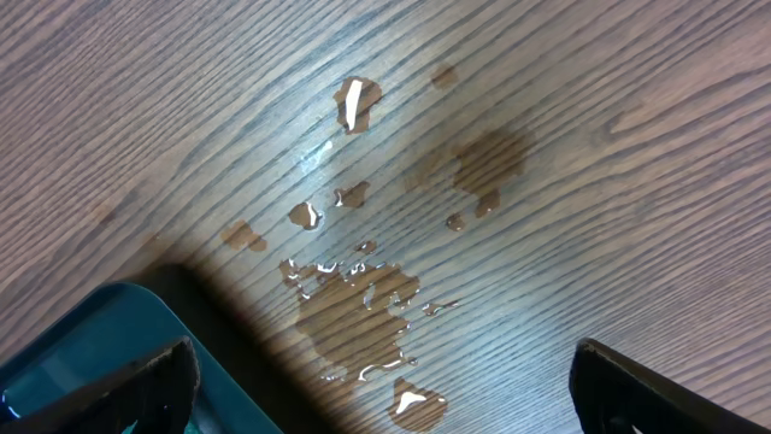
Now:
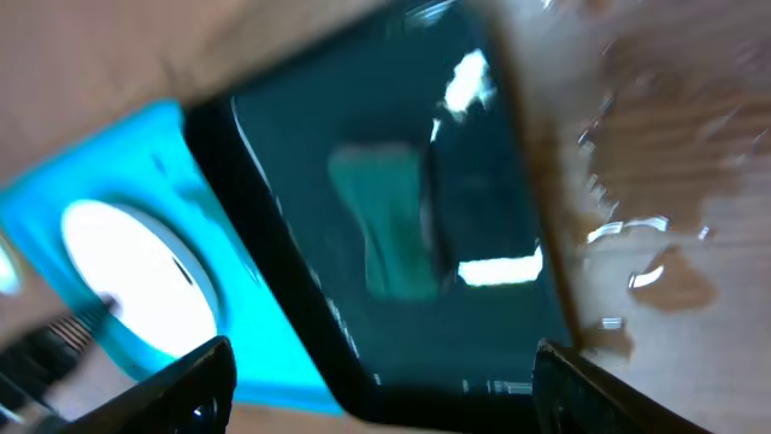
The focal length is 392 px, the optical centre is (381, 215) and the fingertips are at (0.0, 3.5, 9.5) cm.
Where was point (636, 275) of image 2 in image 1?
[391, 408]
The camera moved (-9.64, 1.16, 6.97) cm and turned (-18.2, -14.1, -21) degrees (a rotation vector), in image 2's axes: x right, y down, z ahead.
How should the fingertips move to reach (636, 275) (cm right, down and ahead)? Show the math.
Same point in image 1: (391, 408)
Lens distortion: small
Corrected for the turn = (391, 408) rotated by (18.2, 14.1, 21) degrees = (439, 283)
Disparity in x = 439 − 636 = -197 px
Pixels from centre = 439 − 381 = 58 px
Depth = (focal length × move right − pixels from centre × move ahead) ÷ disparity = (392 × (-9.64) − 58 × 6.97) ÷ (-197) = (-3778.88 − 404.26) ÷ (-197) = -4183.14 ÷ (-197) = 21.2 cm
Right of the camera = (x − centre x) × depth ÷ focal length = (636 − 381) × 21.2 ÷ 392 = 13.8 cm
Down from the camera = (y − centre y) × depth ÷ focal length = (275 − 215) × 21.2 ÷ 392 = 3.2 cm
Offset = (right, down, depth) − fingertips = (13.8, 3.2, 21.2) − (0.0, 3.5, 9.5) = (13.8, -0.3, 11.7) cm
Between the fingers? no
